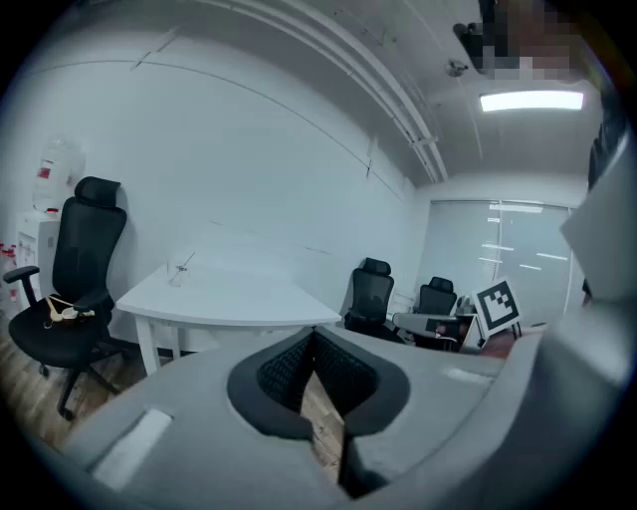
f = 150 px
Out of the spoon at (184, 262) and the spot at (288, 261), which is closer in? the spoon at (184, 262)
What's the front-to-back distance from the spot at (416, 337) to the spot at (346, 240), relative to the camera, in centimeters? 132 cm
farther from camera: the spot at (244, 309) or the spot at (365, 229)? the spot at (365, 229)
whats closer to the camera the spot at (331, 129) or the spot at (239, 299) the spot at (239, 299)
Tell me the distance between the spot at (288, 261) and the spoon at (184, 262). (in centimeters) 74 cm
